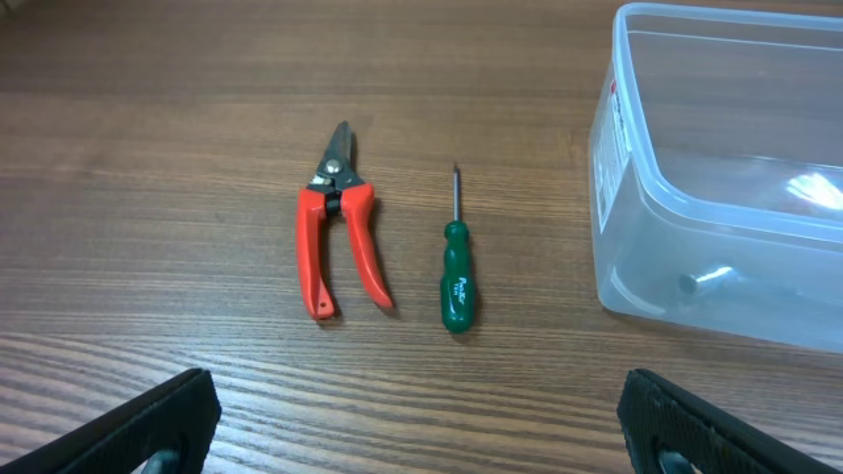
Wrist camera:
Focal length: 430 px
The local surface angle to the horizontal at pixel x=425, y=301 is 0°.
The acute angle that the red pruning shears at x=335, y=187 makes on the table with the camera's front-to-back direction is 10°.
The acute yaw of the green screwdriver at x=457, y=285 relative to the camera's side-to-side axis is 89°.
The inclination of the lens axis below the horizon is 50°.
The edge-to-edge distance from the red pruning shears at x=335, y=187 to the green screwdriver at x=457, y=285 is 2.7 cm.
